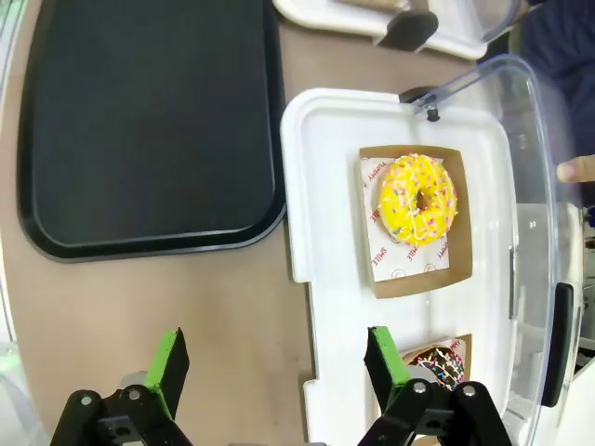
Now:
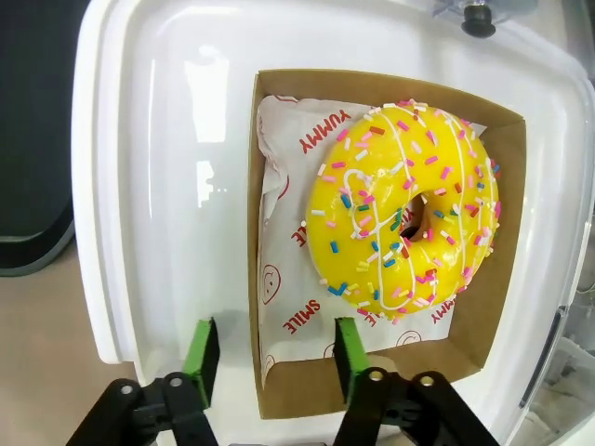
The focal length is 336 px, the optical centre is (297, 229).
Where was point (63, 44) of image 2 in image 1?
[255, 131]
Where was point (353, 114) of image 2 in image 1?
[387, 163]
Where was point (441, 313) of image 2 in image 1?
[442, 253]
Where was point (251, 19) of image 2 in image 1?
[344, 125]
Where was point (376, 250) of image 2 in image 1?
[409, 210]
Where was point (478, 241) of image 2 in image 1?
[448, 204]
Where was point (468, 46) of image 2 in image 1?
[430, 123]
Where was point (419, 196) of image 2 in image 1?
[420, 192]
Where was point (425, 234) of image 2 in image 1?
[426, 207]
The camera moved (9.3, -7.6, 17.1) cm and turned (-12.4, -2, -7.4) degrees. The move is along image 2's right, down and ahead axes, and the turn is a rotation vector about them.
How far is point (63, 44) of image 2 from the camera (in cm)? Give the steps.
In image 1: (255, 131)
Lens distortion: too large to triangulate
Depth by eye ≈ 10.8 cm
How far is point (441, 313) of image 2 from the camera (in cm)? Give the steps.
In image 1: (442, 253)
Lens distortion: too large to triangulate
Depth by eye ≈ 17.7 cm
